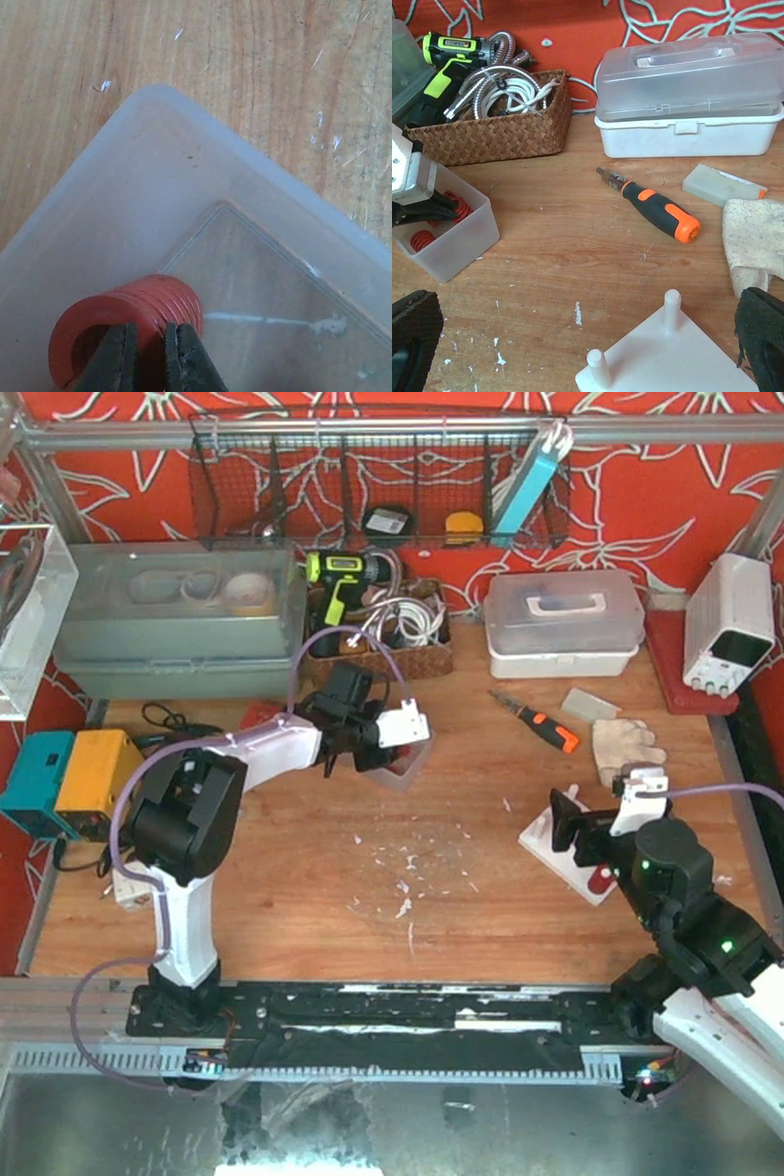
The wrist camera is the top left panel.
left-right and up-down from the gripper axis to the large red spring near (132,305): left: 4mm, up: 11mm
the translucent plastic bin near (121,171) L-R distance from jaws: left: 7mm
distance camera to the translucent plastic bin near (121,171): 95mm
